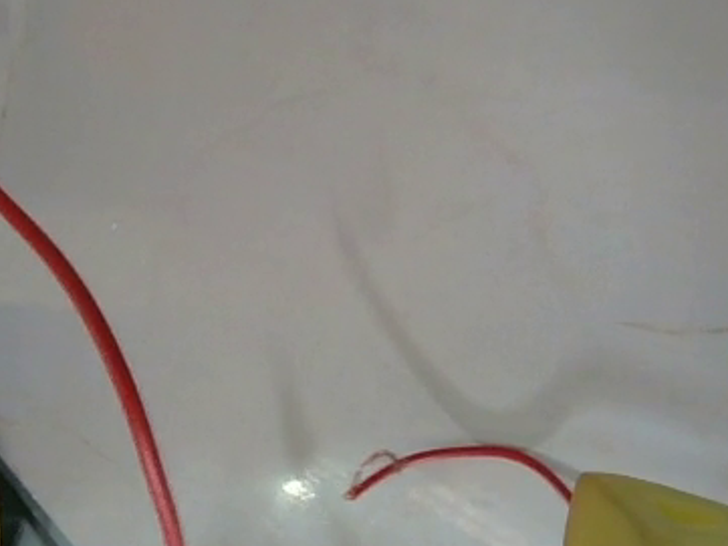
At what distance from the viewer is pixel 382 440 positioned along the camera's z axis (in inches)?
11.21

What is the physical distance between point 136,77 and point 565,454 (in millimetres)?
282

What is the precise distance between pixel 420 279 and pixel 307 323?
5.6 centimetres

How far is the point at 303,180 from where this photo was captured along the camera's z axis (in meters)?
0.316

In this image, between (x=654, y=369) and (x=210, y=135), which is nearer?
(x=654, y=369)

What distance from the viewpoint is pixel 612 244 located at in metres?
0.237

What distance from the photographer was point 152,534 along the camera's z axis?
364mm

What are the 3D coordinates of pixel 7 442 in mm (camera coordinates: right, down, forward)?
(-214, 102, 460)

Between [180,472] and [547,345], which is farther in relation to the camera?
[180,472]

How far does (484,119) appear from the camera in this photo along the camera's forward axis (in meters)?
0.266

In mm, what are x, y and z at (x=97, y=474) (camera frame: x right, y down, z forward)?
(-136, 103, 396)

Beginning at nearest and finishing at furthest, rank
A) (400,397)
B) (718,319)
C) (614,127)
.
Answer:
(718,319) → (614,127) → (400,397)

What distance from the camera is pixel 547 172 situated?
251 millimetres

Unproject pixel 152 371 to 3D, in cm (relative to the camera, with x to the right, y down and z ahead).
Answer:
(-10.1, 4.7, 37.2)

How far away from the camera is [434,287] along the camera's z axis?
0.274m

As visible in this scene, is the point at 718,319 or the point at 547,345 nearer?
the point at 718,319

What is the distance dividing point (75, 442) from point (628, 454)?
0.292 metres

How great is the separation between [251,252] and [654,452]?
0.175 m

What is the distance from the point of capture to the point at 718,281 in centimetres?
21.9

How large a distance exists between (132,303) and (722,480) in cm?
27.1

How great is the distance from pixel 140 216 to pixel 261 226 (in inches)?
3.53

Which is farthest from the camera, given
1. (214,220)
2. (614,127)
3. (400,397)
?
(214,220)

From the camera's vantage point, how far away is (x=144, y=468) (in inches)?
14.56
